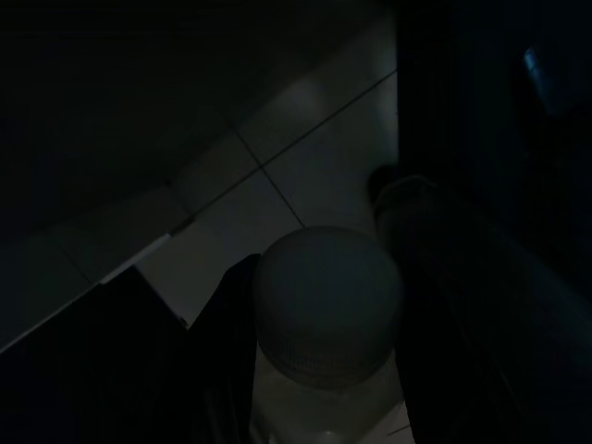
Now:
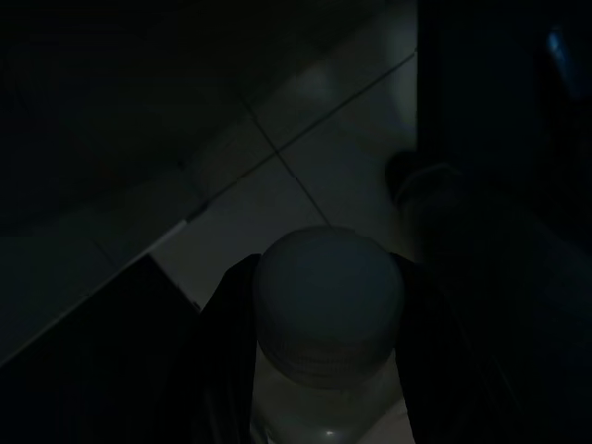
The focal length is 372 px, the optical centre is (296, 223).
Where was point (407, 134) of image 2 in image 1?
[389, 149]
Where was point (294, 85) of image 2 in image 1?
[277, 102]
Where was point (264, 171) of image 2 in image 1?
[249, 186]
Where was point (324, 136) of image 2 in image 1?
[307, 151]
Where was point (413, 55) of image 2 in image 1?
[394, 73]
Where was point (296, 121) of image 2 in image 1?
[280, 137]
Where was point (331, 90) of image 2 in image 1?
[314, 106]
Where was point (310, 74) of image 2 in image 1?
[293, 91]
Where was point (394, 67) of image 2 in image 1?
[375, 85]
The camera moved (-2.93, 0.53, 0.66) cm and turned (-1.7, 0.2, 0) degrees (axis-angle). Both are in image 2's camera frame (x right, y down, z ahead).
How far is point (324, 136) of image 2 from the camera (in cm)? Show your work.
Match in image 1: (307, 151)
Lens distortion: small
With the camera's turn undone = (307, 151) rotated by (1.7, -0.2, 0) degrees = (306, 139)
Shift in x = 306 - 324 = -18 px
Pixels from centre = 306 - 296 = 10 px
Depth = (focal length · move right - pixels from centre · move ahead) / shift = (372 · (-2.93) - 10 · 0.66) / (-18) = (-1089.96 - 6.6) / (-18) = -1096.56 / (-18) = 60.9 cm
